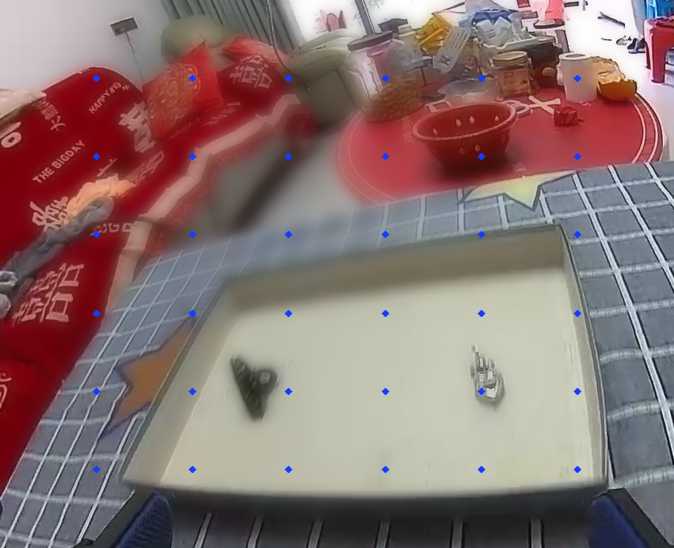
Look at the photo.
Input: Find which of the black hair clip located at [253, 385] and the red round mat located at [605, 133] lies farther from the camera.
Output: red round mat
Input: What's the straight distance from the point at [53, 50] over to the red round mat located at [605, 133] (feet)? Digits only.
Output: 8.4
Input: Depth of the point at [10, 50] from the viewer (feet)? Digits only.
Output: 6.0
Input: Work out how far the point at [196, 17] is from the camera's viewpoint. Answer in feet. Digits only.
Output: 8.5
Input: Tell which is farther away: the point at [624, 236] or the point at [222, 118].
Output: point at [222, 118]
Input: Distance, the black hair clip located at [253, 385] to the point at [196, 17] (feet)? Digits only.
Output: 9.5
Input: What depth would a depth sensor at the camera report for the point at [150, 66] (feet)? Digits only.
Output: 9.2
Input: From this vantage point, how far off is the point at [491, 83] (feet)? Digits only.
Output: 3.6
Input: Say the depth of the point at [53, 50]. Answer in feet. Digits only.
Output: 6.9
